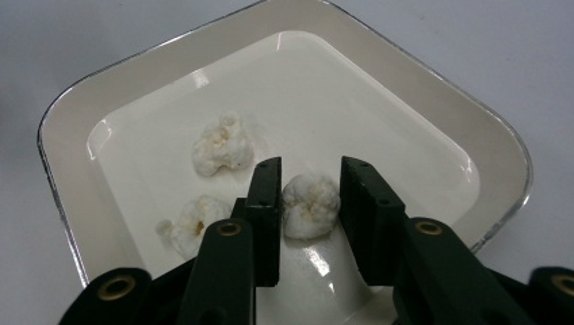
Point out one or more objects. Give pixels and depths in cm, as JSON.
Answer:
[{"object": "cream tray", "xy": [474, 136], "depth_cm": 11.9}]

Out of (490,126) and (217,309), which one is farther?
(490,126)

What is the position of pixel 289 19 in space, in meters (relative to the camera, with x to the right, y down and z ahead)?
(0.001, -0.081, 0.167)

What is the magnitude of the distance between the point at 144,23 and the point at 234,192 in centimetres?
13.9

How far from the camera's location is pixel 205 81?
5.99 inches

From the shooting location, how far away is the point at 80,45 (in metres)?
0.175

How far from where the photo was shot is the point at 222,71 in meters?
0.156

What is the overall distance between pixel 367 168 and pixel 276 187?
27 mm

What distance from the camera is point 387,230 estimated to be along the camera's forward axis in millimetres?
69

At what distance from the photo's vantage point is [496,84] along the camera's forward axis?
147 millimetres

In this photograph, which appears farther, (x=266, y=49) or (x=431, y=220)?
(x=266, y=49)

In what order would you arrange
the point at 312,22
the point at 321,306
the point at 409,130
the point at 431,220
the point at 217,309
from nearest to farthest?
the point at 217,309, the point at 431,220, the point at 321,306, the point at 409,130, the point at 312,22

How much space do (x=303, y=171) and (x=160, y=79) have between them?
0.089m

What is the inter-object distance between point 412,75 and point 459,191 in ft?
0.180

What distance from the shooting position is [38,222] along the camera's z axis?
4.55 inches

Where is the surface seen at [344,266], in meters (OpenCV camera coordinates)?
(0.020, 0.036, 0.101)

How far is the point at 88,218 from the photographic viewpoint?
10.7 cm

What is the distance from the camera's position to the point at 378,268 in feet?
0.238
